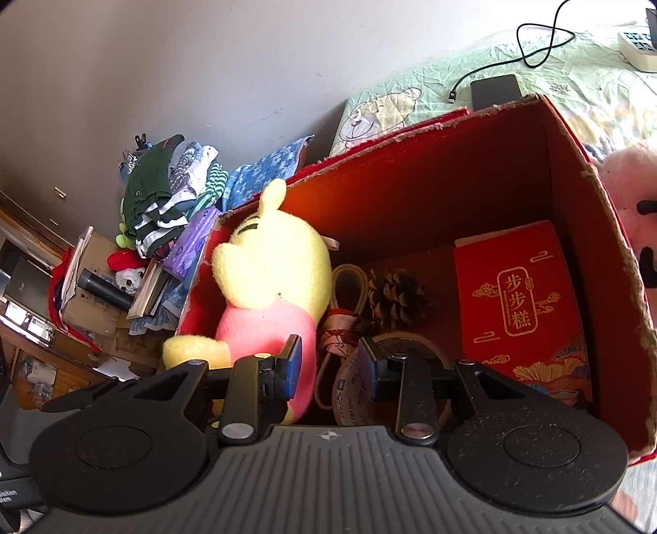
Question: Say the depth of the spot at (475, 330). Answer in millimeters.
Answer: 175 mm.

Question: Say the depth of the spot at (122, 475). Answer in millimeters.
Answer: 35 mm.

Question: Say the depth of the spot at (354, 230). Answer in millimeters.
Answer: 267 mm.

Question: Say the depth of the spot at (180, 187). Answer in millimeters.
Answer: 588 mm.

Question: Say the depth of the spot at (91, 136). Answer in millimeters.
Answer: 746 mm.

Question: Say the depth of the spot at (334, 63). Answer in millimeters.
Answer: 510 mm.

